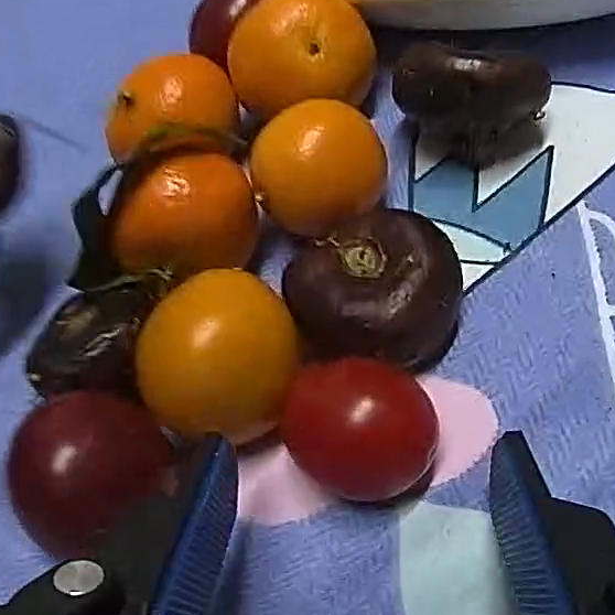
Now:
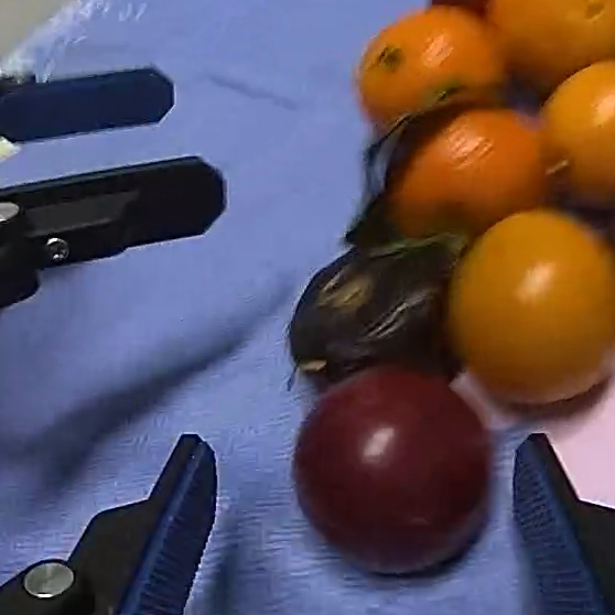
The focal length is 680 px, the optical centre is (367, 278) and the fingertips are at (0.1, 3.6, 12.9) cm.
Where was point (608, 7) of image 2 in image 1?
[328, 46]
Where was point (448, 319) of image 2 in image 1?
[144, 345]
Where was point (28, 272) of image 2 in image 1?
out of view
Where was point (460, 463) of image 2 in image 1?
[138, 478]
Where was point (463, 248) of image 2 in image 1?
[169, 281]
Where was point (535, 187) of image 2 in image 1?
[232, 224]
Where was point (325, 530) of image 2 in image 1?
[30, 529]
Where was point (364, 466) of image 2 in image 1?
[53, 477]
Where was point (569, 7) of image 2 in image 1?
[294, 47]
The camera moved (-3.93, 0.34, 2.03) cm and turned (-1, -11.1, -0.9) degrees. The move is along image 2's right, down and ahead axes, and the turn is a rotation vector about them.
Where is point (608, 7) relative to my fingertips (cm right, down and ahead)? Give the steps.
Match in image 1: (328, 46)
Lens distortion: too large to triangulate
Depth ≈ 17.1 cm
Right of the camera ≈ 6.8 cm
Down from the camera ≈ -7.6 cm
Offset = (right, down, depth) - fingertips = (6.8, -7.6, 17.1) - (0.1, 3.6, 12.9) = (6.7, -11.2, 4.2) cm
Between the fingers? no
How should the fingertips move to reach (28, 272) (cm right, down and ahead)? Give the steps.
Match in image 1: out of view, so can't triangulate
Depth ≈ 12.4 cm
Right of the camera ≈ -6.8 cm
Down from the camera ≈ -0.1 cm
Offset = (right, down, depth) - fingertips = (-6.8, -0.1, 12.4) - (0.1, 3.6, 12.9) = (-6.9, -3.7, -0.5) cm
Between the fingers? no
